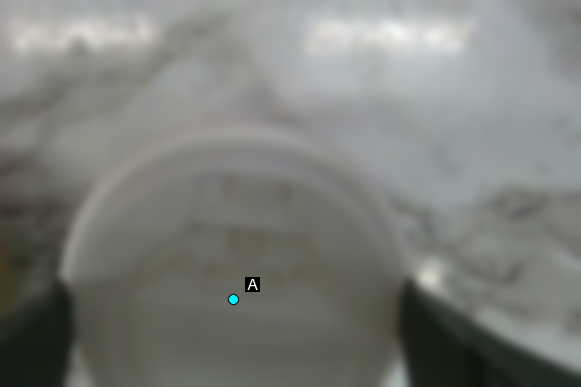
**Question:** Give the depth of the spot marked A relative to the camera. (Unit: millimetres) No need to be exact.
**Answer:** The depth at the spot marked A is 149 mm.

